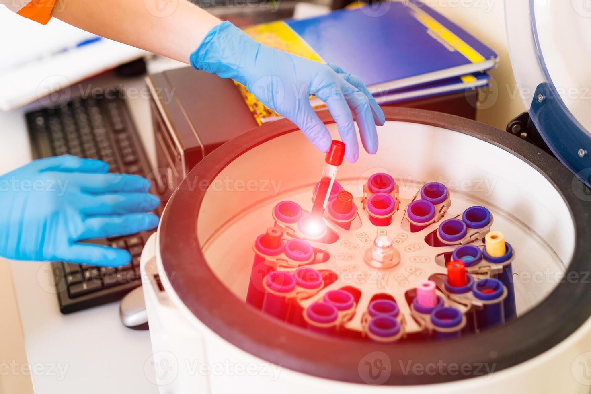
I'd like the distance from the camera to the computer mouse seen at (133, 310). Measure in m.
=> 1.25 meters.
